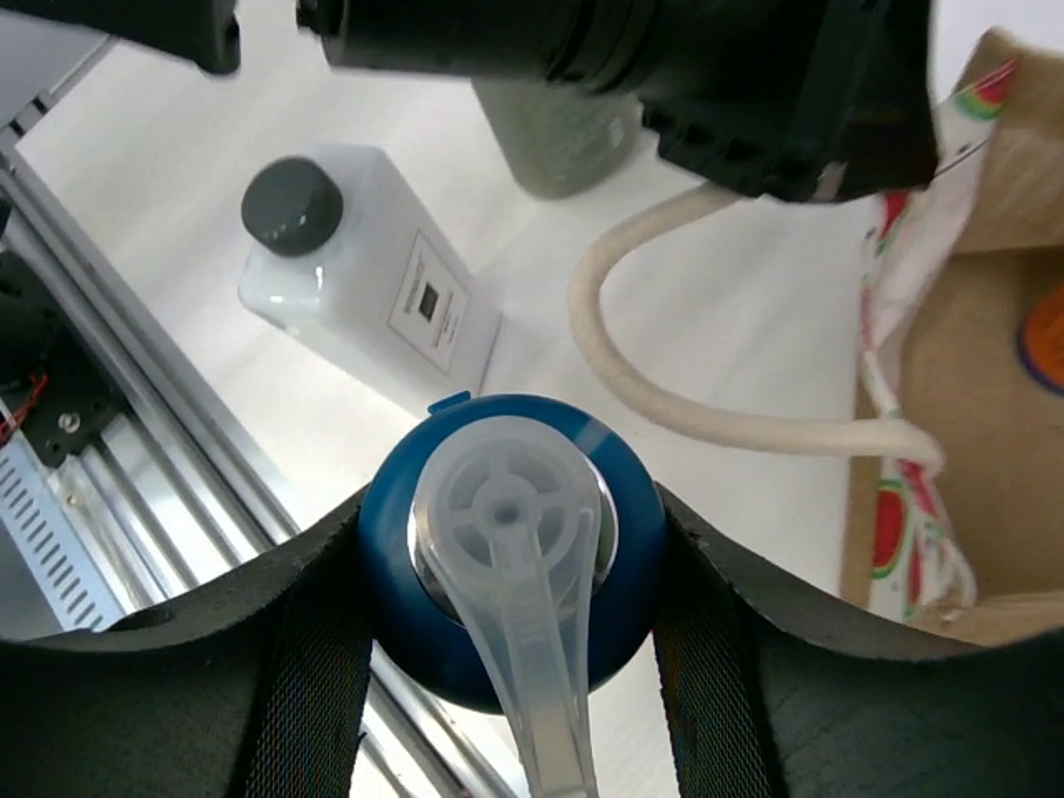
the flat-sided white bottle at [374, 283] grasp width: 8 cm
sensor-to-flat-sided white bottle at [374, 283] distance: 26 cm
